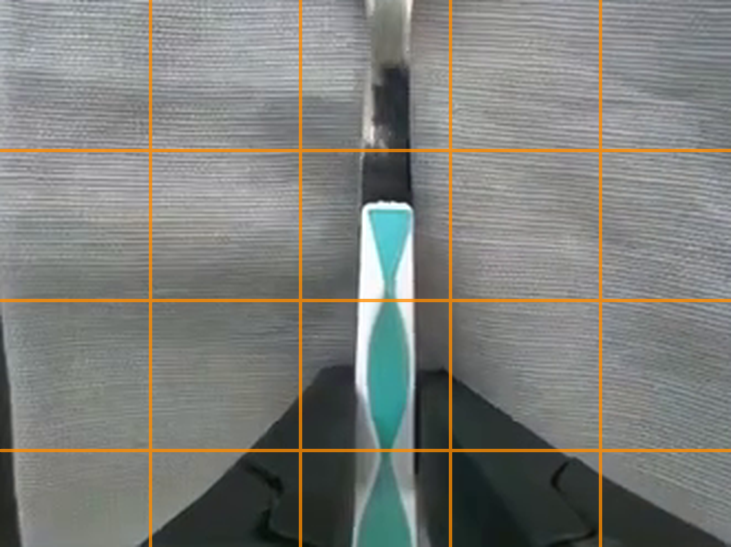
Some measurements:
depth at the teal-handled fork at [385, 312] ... 10.0 centimeters
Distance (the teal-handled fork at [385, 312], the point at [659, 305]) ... 3.7 centimeters
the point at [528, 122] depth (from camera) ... 9.9 centimeters
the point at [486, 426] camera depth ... 8.5 centimeters
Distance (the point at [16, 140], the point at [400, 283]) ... 6.6 centimeters
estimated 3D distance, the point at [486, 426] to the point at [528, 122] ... 4.2 centimeters
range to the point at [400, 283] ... 10.0 centimeters
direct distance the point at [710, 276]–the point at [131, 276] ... 8.4 centimeters
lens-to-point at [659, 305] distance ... 9.9 centimeters
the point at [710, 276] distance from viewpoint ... 9.6 centimeters
